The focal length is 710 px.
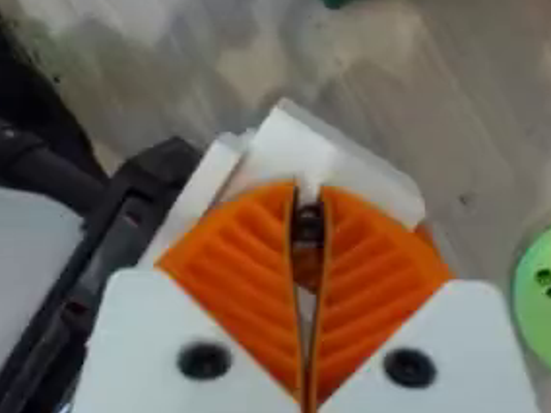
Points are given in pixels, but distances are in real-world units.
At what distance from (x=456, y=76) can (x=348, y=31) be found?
0.194ft

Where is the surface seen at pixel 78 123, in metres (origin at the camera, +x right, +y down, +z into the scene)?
(-0.112, -0.048, 0.404)

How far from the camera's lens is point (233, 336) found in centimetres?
12.7

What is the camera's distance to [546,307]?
359 mm

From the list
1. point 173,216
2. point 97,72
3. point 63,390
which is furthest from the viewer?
point 97,72

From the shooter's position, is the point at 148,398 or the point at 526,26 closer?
the point at 148,398

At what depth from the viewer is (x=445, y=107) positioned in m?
0.358

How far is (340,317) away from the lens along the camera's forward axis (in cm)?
13.2

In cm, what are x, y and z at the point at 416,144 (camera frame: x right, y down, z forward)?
(7.3, -3.2, 36.7)

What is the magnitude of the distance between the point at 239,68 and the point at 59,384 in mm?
212

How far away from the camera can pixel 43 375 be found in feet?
0.672

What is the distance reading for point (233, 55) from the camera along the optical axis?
0.373m

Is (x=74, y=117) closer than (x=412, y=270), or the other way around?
(x=412, y=270)

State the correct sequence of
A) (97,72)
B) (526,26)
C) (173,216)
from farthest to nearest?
(97,72)
(526,26)
(173,216)

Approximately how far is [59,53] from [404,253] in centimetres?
30.5

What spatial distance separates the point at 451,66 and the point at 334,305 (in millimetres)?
246

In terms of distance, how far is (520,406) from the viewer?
10.7 cm

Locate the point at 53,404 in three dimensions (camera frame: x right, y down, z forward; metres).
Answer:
(-0.065, 0.058, 0.213)

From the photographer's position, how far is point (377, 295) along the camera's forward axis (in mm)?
136

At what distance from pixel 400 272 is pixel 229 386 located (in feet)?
0.150

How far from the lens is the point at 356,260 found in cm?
14.4

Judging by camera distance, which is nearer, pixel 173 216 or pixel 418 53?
pixel 173 216

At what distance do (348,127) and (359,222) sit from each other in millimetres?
221
